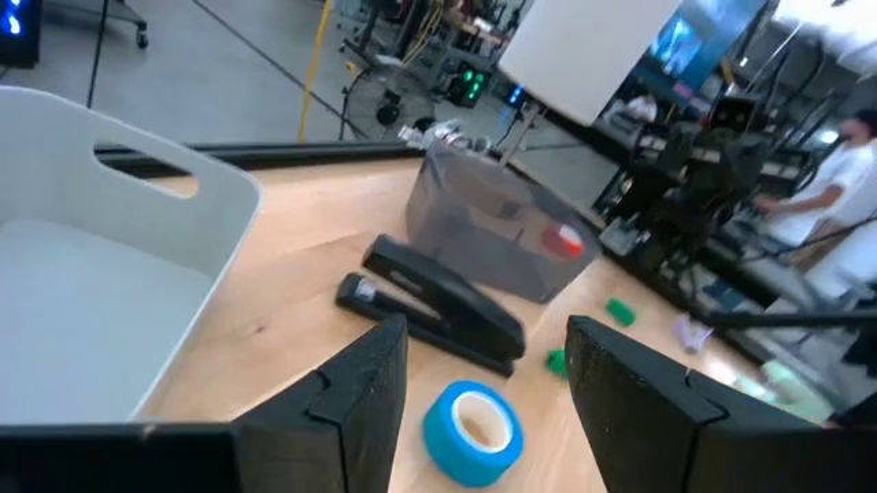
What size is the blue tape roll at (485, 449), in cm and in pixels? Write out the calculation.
Physical size ≈ 5.7 cm
Opposite edges: (437, 399), (507, 469)
Size in the image = sqrt((507 - 437)^2 + (469 - 399)^2) = 99 px
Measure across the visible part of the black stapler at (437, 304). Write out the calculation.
Physical size ≈ 5.8 cm
Opposite edges: (422, 340), (451, 272)
Size in the image = sqrt((451 - 422)^2 + (340 - 272)^2) = 74 px
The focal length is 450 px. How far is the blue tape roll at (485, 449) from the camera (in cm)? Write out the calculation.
Distance from the camera = focal length * physical size / size in the image = 450 * 5.7 / 99 = 25.9 cm
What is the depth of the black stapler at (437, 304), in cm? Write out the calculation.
Distance from the camera = focal length * physical size / size in the image = 450 * 5.8 / 74 = 35.3 cm
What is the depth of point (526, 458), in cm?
30.7
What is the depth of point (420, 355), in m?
0.34
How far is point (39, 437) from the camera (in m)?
0.04
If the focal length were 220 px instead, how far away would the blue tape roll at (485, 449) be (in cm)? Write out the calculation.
Distance from the camera = focal length * physical size / size in the image = 220 * 5.7 / 99 = 12.7 cm
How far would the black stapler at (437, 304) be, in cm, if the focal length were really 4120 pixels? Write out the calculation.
Distance from the camera = focal length * physical size / size in the image = 4120 * 5.8 / 74 = 322.9 cm
